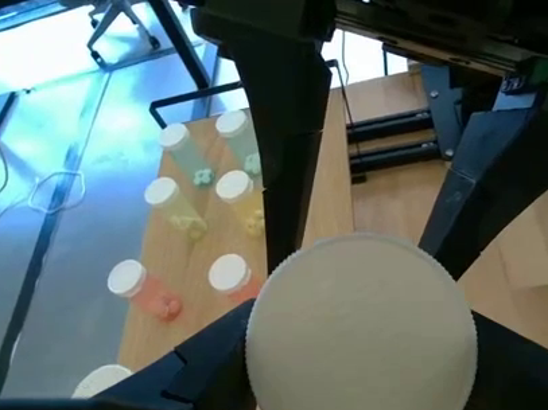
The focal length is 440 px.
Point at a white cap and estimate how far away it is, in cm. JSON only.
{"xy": [127, 277], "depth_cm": 30.9}
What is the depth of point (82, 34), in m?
2.776
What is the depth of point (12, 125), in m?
2.405
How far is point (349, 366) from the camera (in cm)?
9.5
